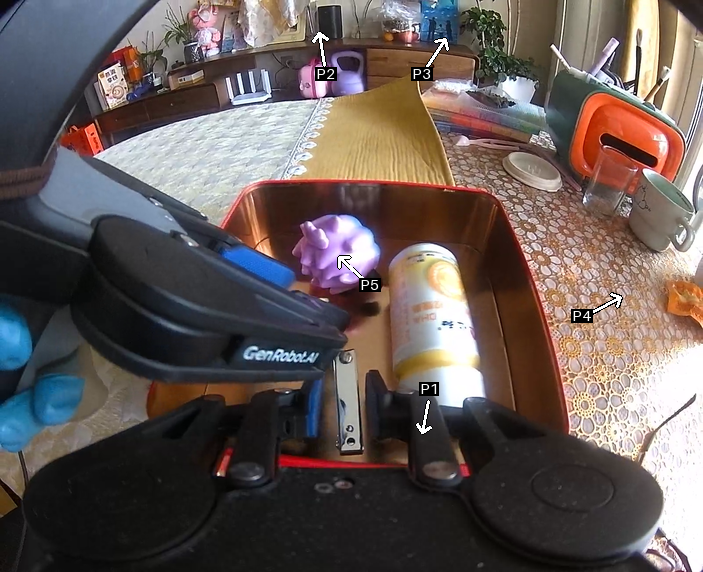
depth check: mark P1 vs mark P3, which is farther mark P3
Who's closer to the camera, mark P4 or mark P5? mark P5
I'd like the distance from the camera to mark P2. roughly 1.342 metres
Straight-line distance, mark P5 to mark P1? roughly 0.131 metres
